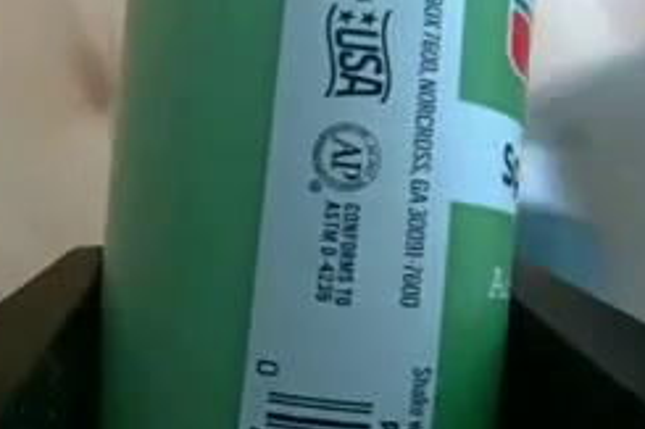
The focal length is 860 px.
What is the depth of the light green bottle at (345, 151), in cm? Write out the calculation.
Physical size ≈ 4.0 cm
Edges: (118, 133), (517, 165)
Size in pixels = √((517 - 118)² + (165 - 133)²) = 400 px
Depth = focal length · physical size / size in pixels = 860 · 4.0 / 400 = 8.6 cm
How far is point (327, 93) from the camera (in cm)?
8.0
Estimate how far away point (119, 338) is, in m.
0.085
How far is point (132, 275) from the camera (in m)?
0.085
